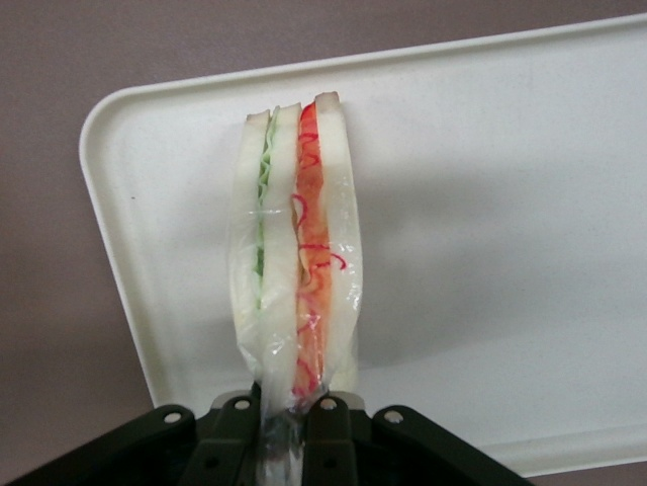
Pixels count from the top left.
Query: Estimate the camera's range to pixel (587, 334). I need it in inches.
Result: 9.6
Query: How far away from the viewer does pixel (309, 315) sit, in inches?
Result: 5.2
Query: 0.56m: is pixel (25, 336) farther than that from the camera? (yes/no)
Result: no
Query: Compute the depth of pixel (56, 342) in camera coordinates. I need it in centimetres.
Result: 23.5
